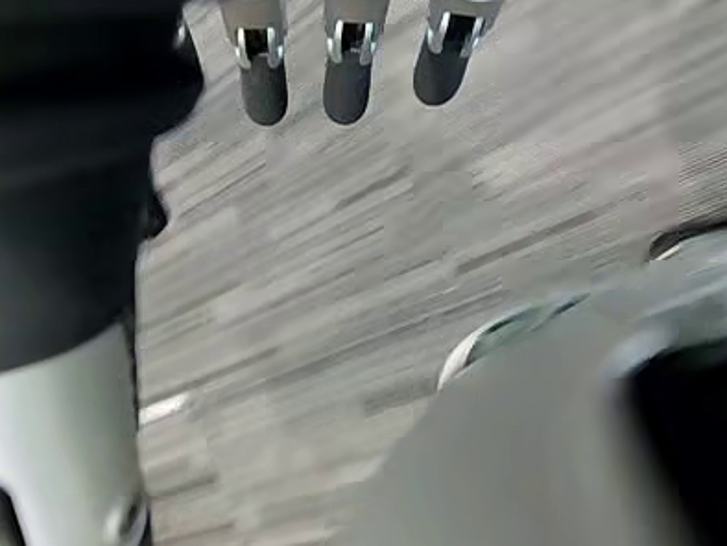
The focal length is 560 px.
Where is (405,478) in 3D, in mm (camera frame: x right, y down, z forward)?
(12, 60, 166)

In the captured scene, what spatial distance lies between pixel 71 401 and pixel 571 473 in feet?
0.377

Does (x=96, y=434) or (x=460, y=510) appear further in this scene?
(x=460, y=510)

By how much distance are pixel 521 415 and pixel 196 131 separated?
1097mm

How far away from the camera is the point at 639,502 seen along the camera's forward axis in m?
0.132

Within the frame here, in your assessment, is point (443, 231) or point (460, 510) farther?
point (443, 231)

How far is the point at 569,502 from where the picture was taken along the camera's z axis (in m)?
0.134

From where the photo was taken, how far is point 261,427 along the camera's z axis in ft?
3.695

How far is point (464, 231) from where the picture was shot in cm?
87.6

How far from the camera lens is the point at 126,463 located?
85mm

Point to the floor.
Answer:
(510,213)

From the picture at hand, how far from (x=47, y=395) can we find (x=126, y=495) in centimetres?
2.8

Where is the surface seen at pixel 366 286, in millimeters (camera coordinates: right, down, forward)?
(3, 24, 978)

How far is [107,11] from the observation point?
0.159ft

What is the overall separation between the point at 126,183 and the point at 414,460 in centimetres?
13.3

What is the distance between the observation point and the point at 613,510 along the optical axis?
130 mm

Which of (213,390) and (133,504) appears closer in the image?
(133,504)

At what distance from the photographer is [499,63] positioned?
81.2cm
